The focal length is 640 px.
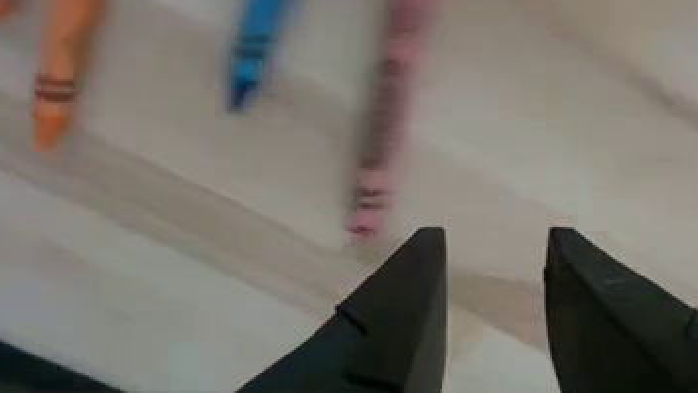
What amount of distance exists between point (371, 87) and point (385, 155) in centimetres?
1.8

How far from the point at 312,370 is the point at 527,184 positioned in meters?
0.107

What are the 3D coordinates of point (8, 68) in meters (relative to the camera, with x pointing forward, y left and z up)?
(0.173, 0.084, 0.033)

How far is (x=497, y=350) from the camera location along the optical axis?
0.191 m

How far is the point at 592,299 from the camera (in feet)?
0.260

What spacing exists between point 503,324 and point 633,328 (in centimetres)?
12.0

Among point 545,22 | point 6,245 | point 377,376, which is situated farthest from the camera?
point 6,245

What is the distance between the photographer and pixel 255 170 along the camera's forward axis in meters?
0.174

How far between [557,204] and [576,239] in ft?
0.209

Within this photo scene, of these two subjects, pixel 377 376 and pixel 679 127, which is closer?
pixel 377 376

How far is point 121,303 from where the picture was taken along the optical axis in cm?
21.3

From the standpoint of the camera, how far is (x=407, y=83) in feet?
0.487

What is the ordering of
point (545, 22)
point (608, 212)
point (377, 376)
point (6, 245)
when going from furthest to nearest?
point (6, 245), point (608, 212), point (545, 22), point (377, 376)

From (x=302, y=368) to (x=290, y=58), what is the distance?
102 millimetres

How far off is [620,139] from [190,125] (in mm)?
107

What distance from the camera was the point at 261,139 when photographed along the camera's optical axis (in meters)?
0.168

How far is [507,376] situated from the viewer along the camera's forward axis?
0.196 meters

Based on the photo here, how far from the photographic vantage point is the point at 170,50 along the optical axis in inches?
6.29

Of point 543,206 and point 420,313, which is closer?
point 420,313

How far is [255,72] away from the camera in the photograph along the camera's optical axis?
15.3 centimetres

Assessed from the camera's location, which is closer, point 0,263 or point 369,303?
point 369,303

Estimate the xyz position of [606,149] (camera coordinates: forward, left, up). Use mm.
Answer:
(147, -62, 11)

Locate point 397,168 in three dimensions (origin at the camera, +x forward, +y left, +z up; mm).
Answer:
(164, -13, 7)
